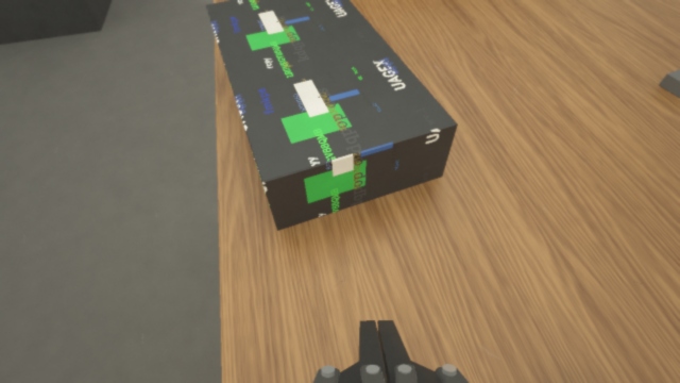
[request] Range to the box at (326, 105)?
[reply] about 23.5 centimetres
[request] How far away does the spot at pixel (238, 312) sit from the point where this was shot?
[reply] about 20.6 centimetres
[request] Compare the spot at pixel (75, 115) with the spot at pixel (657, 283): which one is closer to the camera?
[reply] the spot at pixel (657, 283)
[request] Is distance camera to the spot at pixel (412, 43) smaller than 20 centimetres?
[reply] no
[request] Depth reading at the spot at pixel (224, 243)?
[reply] about 23.4 centimetres
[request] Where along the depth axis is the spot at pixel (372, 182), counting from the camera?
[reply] about 23.5 centimetres
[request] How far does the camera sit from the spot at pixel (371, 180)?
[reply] about 23.3 centimetres
